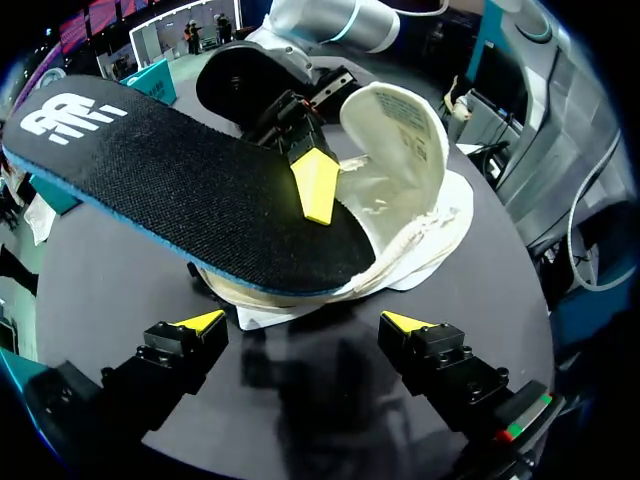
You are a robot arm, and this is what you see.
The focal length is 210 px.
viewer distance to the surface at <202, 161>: 7.3 centimetres
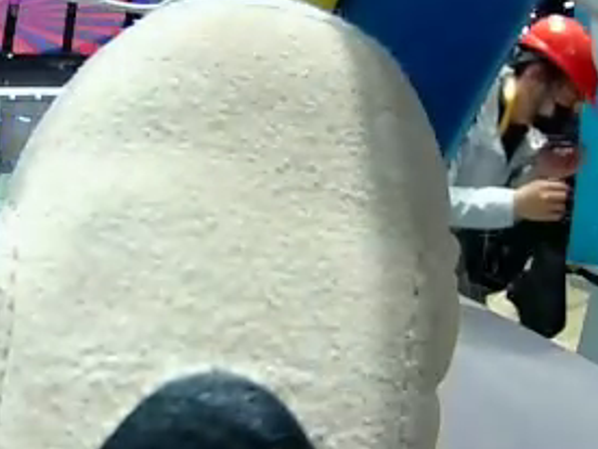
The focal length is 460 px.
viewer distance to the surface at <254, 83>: 5.3 centimetres
